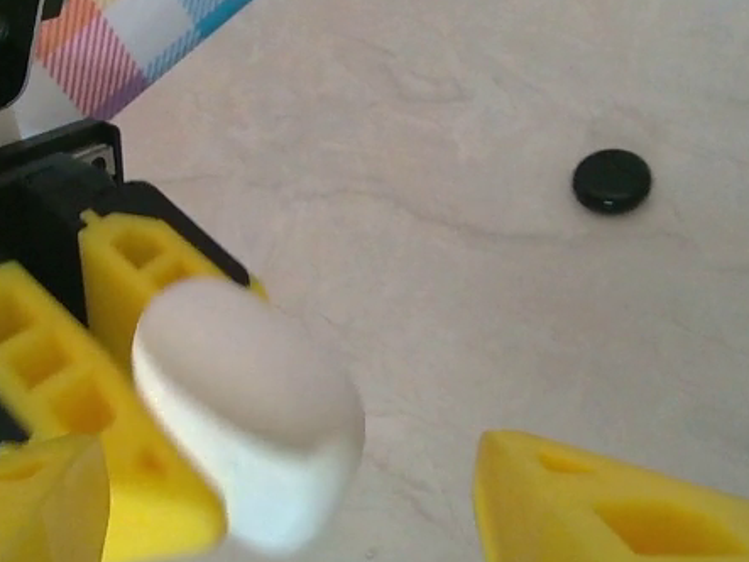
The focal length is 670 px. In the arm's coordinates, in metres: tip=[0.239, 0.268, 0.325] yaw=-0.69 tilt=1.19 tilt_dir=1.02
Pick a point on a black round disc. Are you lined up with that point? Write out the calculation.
Black round disc: pixel (611, 181)
Going straight down, the gripper lands at: (304, 485)
Error right in the picture: about 0.130 m
Error up in the picture: about 0.268 m
Picture right, in the arm's axes = (cos(yaw), sin(yaw)) = (cos(-0.69), sin(-0.69)) = (0.771, -0.637)
Picture up, in the arm's axes = (-sin(yaw), cos(yaw)) = (0.637, 0.771)
Move = error right * picture right + error up * picture up = 0.130 * (0.771, -0.637) + 0.268 * (0.637, 0.771) = (0.271, 0.124) m
Target = tip + move = (0.239, 0.268) + (0.271, 0.124) = (0.510, 0.392) m
Distance to move = sqrt(0.271^2 + 0.124^2) = 0.298 m
Lined up (within 0.02 m)? 0.298 >= 0.02, so no
